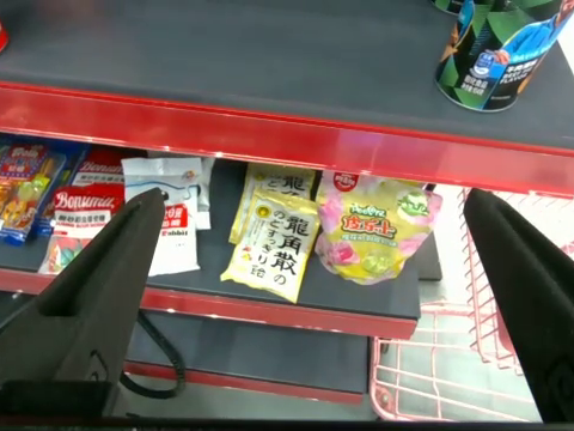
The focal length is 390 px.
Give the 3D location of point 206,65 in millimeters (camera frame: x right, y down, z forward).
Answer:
(-66, -122, 319)

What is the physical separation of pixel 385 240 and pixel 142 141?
40.0 cm

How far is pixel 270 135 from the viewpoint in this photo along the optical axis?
30.4 cm

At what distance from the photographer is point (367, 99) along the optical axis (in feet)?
0.996

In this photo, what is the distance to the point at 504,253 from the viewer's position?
0.341 ft

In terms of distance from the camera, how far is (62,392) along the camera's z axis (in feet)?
0.203

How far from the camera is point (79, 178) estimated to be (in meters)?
0.735

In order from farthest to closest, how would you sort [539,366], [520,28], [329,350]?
1. [329,350]
2. [520,28]
3. [539,366]

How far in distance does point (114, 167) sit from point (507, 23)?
27.32 inches

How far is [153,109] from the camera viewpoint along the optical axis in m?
0.298

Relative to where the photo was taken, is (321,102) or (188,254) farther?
(188,254)

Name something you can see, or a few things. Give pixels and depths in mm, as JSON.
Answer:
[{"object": "red shelf lip", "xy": [260, 121], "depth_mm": 298}]

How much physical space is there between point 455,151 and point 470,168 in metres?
0.021

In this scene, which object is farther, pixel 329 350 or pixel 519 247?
pixel 329 350

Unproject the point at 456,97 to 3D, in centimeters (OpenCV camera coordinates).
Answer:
(13.2, -9.2, 30.8)

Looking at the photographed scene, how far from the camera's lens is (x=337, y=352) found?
39.85 inches

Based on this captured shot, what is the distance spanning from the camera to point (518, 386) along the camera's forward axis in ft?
3.589

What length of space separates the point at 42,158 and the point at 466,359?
117.4 cm
